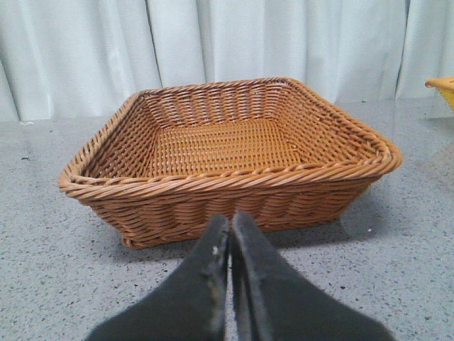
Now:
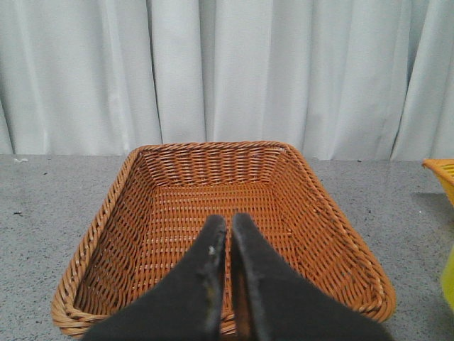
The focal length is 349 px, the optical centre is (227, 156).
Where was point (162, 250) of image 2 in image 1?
[168, 169]
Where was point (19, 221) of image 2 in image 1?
[27, 163]
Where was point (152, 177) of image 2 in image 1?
[155, 120]
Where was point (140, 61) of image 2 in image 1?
[135, 12]
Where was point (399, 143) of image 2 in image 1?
[403, 79]
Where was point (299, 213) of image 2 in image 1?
[303, 128]
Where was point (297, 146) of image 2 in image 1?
hidden
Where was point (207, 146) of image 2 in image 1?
[208, 86]
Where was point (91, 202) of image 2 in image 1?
hidden
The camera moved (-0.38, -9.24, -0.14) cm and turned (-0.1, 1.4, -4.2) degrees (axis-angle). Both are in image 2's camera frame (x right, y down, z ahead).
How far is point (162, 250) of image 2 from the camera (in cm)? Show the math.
Same point in image 1: (168, 169)
Lens distortion: small
Corrected for the turn = (168, 169) rotated by (0.1, -1.4, 4.2) degrees = (158, 164)
Disparity in y = 164 - 250 = -86 px
Pixels from centre = 164 - 156 = 8 px
Depth = (focal length * move down - pixels from centre * move ahead) / disparity = (349 * (-9.24) - 8 * (-0.14)) / (-86) = (-3224.76 - (-1.12)) / (-86) = -3223.64 / (-86) = 37.5 cm
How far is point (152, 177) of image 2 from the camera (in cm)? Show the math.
Same point in image 1: (155, 120)
Lens distortion: small
Corrected for the turn = (155, 120) rotated by (0.1, -1.4, 4.2) degrees = (149, 114)
Disparity in y = 114 - 177 = -63 px
Pixels from centre = 114 - 156 = -42 px
Depth = (focal length * move down - pixels from centre * move ahead) / disparity = (349 * (-9.24) - (-42) * (-0.14)) / (-63) = (-3224.76 - 5.88) / (-63) = -3230.64 / (-63) = 51.3 cm
